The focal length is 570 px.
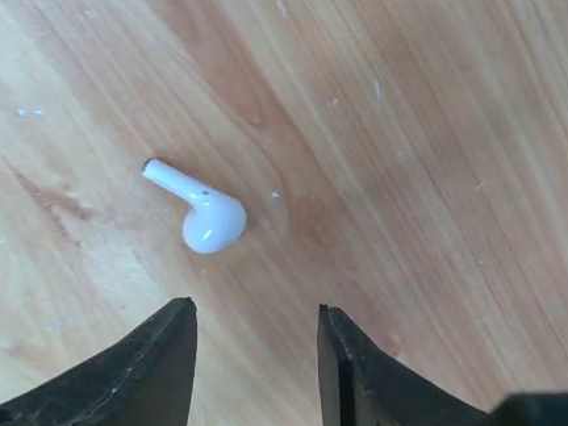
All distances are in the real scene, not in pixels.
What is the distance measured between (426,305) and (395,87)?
0.07 meters

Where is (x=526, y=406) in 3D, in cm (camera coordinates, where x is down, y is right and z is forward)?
(1.2, 1.5, 3.4)

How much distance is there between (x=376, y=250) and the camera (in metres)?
0.17

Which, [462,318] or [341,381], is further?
[462,318]

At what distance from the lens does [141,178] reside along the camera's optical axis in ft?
0.53

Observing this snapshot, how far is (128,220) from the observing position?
0.540ft

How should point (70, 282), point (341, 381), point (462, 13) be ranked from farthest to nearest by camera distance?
point (70, 282) → point (462, 13) → point (341, 381)

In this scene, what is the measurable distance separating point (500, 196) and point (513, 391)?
0.07m

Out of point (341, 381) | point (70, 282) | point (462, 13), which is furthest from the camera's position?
point (70, 282)

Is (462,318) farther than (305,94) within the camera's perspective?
Yes

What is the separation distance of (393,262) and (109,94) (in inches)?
3.73

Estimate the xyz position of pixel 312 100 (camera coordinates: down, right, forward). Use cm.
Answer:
(-3.0, 0.8, 15.5)

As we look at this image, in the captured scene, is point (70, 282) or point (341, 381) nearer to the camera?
point (341, 381)

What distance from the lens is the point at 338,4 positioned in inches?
5.81

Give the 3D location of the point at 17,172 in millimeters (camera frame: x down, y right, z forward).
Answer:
(-11, -75, 159)

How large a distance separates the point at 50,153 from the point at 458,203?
11.7cm

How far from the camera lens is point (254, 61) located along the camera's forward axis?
0.15m

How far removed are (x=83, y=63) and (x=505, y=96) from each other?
11.4cm

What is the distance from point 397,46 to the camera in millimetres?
151

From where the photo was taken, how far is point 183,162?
6.28 inches

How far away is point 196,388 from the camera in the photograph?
18.4cm

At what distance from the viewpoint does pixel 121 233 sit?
0.17m

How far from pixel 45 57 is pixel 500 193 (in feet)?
0.43
